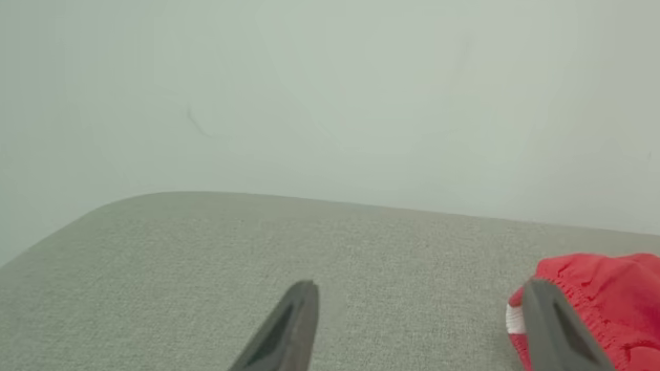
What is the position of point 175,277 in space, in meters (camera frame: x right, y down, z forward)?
(-0.108, 0.065, 0.373)

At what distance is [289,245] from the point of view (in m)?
0.409

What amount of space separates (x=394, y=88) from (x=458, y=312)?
372mm

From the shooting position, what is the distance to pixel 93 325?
32.4 cm

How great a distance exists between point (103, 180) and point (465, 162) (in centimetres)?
48.5

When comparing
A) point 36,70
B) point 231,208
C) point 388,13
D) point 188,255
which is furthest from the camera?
point 36,70

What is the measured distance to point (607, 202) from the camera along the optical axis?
2.006 ft

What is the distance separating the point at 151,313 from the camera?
0.331m

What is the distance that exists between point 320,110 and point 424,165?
5.62 inches

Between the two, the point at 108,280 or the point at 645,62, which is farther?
the point at 645,62

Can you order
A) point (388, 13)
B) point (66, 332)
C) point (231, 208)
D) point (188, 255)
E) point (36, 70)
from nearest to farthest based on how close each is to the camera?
point (66, 332)
point (188, 255)
point (231, 208)
point (388, 13)
point (36, 70)

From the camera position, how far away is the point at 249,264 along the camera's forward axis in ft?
1.261

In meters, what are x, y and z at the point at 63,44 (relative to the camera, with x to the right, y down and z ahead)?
(-0.318, -0.166, 0.706)

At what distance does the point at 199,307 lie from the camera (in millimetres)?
334

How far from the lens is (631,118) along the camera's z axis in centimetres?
57.8

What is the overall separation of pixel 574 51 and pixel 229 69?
40.2cm

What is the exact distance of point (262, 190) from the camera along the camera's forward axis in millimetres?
704

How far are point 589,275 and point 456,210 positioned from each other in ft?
1.355

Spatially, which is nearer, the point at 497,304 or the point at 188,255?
the point at 497,304

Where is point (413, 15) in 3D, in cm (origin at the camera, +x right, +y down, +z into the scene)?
(9.5, -18.8, 60.3)

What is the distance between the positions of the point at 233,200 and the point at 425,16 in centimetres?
29.6

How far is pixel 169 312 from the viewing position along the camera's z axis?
0.330m

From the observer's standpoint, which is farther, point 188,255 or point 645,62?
point 645,62
